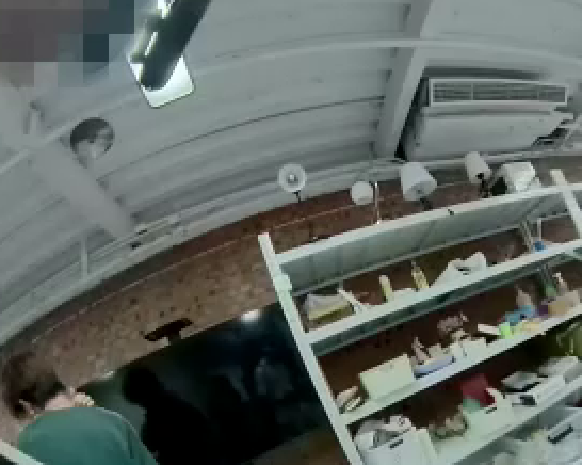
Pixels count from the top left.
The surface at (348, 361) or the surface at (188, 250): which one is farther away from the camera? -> The surface at (188, 250) is deeper.
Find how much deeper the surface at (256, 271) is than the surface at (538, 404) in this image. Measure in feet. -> 4.2 feet farther.
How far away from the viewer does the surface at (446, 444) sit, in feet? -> Close to 4.3 feet.
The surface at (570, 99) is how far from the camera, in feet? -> 8.2 feet or so.
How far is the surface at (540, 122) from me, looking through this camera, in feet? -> It's roughly 7.4 feet from the lens.
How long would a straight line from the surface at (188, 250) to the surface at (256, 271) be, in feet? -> That's roughly 1.7 feet.
